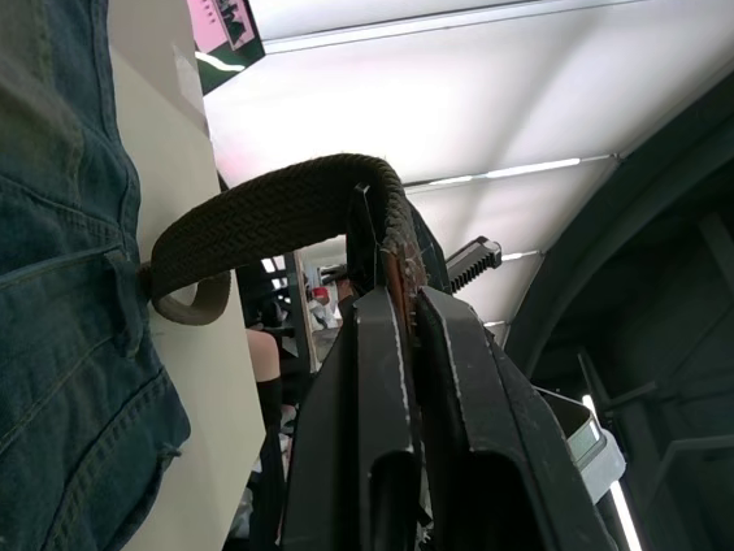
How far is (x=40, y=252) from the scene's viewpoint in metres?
0.213

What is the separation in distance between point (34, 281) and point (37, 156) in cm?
6.9

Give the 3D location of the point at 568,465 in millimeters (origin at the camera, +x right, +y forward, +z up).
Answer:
(25, 62, -23)

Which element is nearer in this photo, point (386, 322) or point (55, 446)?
point (386, 322)

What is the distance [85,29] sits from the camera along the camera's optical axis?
0.298 metres

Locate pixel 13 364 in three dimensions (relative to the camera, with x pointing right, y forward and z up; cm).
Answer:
(-10.8, 15.4, -2.7)

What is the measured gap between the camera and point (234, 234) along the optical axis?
0.192 m

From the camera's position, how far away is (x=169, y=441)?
28.0cm

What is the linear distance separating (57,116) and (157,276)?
0.289 ft

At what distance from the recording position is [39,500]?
0.154 metres

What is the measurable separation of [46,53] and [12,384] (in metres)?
0.176

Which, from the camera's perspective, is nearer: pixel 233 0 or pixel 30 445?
pixel 30 445

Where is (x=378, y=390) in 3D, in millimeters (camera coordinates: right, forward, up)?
(1, 66, -15)

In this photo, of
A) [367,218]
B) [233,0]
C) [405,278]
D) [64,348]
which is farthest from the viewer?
[233,0]

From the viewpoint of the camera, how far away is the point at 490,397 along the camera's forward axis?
67 mm

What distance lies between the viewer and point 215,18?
40.72 inches

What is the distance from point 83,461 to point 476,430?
19.4 cm

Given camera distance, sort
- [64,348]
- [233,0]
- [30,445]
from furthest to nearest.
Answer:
[233,0] > [64,348] > [30,445]

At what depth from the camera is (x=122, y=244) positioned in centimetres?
29.9

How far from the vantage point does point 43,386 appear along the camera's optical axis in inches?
6.59

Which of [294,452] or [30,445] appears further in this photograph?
[30,445]

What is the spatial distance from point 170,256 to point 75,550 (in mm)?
119

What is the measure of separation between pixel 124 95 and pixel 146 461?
0.824 ft
